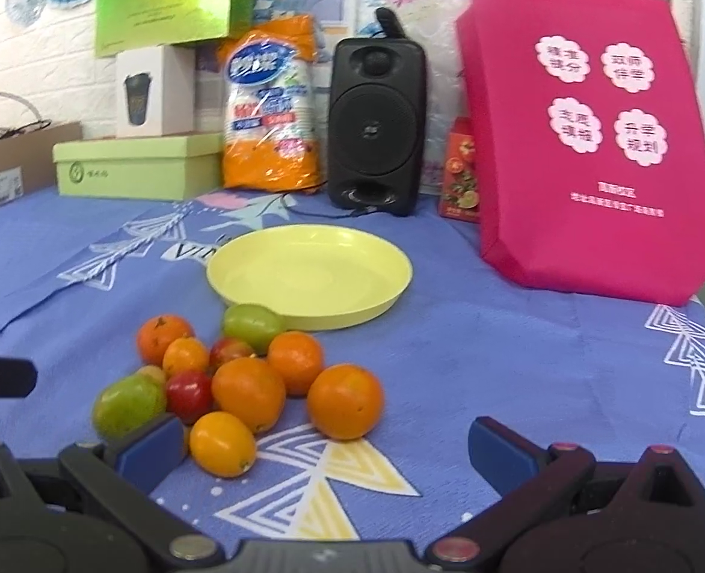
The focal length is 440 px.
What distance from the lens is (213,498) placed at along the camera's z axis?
0.611ft

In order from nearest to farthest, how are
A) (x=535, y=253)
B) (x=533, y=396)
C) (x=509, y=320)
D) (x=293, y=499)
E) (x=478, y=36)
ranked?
(x=293, y=499) < (x=533, y=396) < (x=509, y=320) < (x=535, y=253) < (x=478, y=36)

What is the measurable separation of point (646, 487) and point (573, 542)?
0.03 m

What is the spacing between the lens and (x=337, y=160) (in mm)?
563

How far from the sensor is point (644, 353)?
329 millimetres

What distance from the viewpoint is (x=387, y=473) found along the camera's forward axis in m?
0.21

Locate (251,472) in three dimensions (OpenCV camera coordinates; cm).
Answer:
(-5.0, 9.2, 20.4)

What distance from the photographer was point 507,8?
1.510 ft

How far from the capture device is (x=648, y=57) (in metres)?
0.42

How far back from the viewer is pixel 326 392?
0.751 ft

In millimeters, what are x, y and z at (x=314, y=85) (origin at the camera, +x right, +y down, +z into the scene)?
(-53, -307, 631)

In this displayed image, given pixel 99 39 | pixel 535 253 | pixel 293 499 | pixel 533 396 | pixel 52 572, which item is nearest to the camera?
pixel 52 572

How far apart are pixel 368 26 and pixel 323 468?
60.9 centimetres

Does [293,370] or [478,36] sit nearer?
[293,370]

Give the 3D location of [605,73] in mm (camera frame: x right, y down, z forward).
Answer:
(312, -263, 437)

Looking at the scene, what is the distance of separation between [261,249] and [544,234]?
0.935 feet

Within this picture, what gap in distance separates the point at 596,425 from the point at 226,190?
0.57m

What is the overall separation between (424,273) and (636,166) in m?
0.28

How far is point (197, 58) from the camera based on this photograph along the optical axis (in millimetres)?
648

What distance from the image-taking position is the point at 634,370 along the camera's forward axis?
310mm

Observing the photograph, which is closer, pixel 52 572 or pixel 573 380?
pixel 52 572

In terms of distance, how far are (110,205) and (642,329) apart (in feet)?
2.24

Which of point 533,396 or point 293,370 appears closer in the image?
point 293,370
